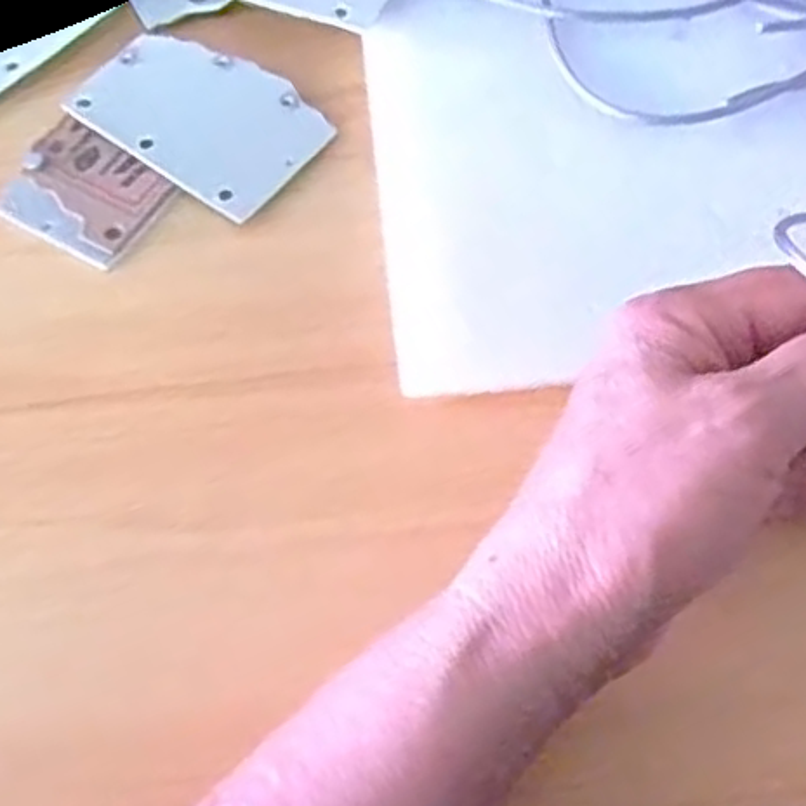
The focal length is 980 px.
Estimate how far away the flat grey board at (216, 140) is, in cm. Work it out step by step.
Edge pixels: (113, 57), (294, 176)
Actual size ~ 7.7 cm
Size in the image = sqrt((294 - 113)**2 + (176 - 57)**2) = 217 px
Distance from the camera = focal length * actual size / size in the image = 980 * 7.7 / 217 = 34.8 cm
